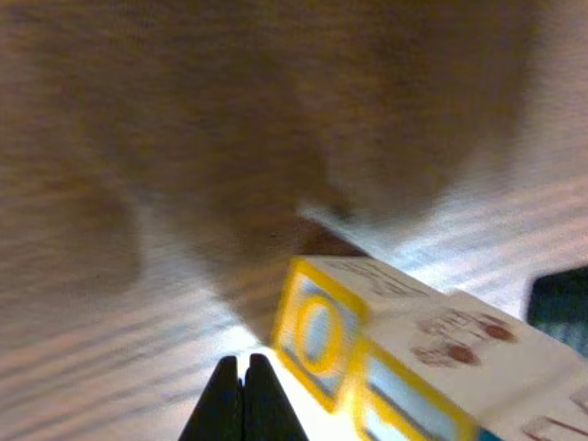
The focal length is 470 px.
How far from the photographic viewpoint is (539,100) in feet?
0.541

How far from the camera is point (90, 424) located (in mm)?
109

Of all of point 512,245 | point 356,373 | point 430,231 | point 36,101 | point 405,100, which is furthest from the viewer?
point 512,245

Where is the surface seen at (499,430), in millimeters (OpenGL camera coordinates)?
(31, -32, -74)

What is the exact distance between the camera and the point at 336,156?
124 millimetres

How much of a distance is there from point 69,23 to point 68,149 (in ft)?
0.076

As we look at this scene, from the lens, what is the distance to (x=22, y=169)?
0.274 feet

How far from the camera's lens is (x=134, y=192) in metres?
0.097

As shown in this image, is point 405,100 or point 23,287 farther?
point 405,100

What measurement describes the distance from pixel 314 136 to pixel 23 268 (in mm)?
73

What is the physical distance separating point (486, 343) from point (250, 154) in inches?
2.53

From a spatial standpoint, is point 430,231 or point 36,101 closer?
point 36,101

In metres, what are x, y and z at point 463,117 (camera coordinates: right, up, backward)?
(0.051, 0.031, -0.147)

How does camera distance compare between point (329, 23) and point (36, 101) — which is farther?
point (329, 23)

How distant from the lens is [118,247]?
9.9 cm

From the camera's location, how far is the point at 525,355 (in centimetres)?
9.5

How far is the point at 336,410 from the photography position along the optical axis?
0.352 feet

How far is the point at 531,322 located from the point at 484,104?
0.217ft

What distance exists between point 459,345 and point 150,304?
68mm

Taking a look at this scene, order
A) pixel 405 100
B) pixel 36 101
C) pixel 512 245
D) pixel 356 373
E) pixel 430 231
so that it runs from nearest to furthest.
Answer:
pixel 36 101 < pixel 356 373 < pixel 405 100 < pixel 430 231 < pixel 512 245

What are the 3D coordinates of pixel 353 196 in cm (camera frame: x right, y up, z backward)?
(1.6, 0.7, -13.3)

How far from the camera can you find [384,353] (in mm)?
95
